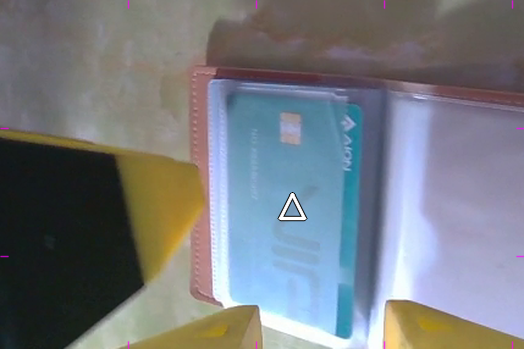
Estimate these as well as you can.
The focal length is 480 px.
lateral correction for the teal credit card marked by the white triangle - left 0.4 in
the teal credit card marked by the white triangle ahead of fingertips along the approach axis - 3.0 in
